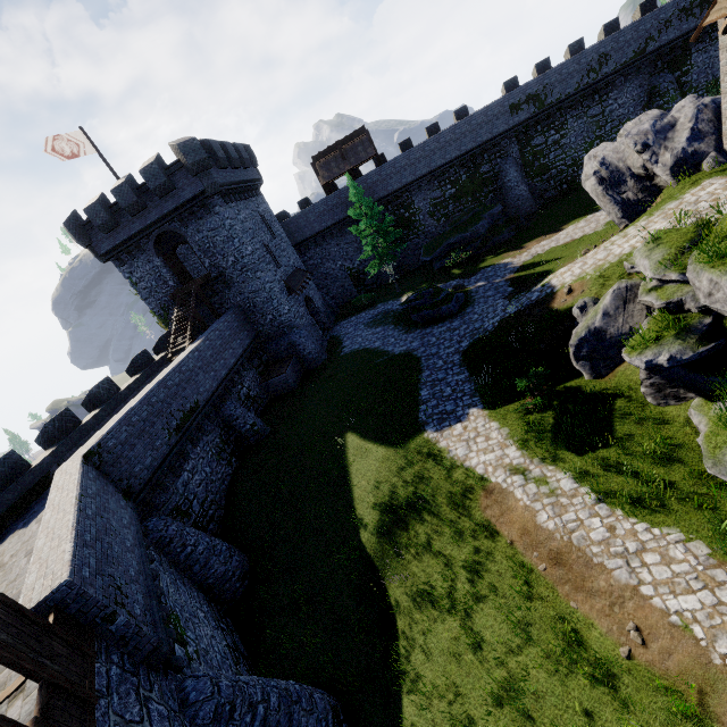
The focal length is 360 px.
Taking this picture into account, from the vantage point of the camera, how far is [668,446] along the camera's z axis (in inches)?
393

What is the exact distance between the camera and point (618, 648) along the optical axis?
26.4ft

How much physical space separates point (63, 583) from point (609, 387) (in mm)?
16020

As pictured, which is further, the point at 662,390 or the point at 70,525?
the point at 662,390

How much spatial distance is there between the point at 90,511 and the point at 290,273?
24.6 metres

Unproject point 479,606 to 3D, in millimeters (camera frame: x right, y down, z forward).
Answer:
(3353, 6985, 10469)

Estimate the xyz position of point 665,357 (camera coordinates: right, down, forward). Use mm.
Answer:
(8323, -172, 10031)

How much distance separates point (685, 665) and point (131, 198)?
104 ft

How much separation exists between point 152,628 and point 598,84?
148 ft

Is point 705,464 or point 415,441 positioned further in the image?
point 415,441

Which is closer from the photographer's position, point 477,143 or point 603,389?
point 603,389

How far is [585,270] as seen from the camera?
15742 mm

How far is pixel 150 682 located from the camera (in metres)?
7.53

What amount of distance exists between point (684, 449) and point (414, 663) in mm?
9869

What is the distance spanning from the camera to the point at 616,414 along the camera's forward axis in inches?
468

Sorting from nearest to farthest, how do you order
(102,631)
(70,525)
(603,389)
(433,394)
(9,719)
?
(9,719) → (102,631) → (70,525) → (603,389) → (433,394)

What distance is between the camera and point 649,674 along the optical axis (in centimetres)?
748

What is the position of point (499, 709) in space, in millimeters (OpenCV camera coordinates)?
(3268, 8326, 8750)

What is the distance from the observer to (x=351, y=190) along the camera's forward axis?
29688 mm

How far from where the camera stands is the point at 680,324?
1030 centimetres

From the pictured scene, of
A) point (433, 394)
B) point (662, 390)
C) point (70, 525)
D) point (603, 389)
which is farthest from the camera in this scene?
point (433, 394)

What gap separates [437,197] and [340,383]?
23723 millimetres

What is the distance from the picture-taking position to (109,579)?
26.7ft
